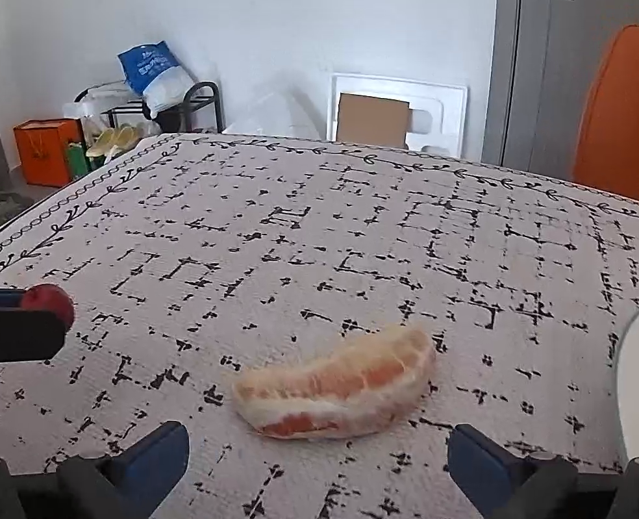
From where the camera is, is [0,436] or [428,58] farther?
[428,58]

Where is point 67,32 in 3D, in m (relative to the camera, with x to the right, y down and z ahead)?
(-1.170, -1.105, 1.893)

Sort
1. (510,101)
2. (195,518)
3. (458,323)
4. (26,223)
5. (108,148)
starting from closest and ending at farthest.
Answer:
(195,518) < (458,323) < (26,223) < (510,101) < (108,148)

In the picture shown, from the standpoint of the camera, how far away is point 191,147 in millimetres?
454

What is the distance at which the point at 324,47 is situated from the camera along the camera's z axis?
1587 mm

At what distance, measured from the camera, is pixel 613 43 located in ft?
1.646

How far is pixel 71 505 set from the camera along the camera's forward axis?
0.069 meters

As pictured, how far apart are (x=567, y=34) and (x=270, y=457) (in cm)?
153.4

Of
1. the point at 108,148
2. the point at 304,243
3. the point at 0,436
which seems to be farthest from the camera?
the point at 108,148

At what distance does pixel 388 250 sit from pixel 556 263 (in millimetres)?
104

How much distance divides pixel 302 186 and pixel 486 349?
0.200 m

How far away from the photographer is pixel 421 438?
175 mm

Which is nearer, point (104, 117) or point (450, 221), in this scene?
point (450, 221)

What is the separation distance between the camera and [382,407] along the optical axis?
0.173m

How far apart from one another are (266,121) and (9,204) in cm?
150.1

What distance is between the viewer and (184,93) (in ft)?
5.675

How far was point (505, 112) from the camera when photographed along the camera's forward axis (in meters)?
1.451

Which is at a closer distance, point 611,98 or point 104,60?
point 611,98

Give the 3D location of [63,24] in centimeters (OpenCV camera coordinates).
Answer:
(-118.9, -114.8, 187.3)

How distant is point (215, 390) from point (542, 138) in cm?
152.9

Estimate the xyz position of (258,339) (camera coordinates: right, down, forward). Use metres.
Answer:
(-0.028, 0.036, 0.220)

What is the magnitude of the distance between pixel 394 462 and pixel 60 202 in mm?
342

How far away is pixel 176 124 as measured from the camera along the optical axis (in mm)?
1807
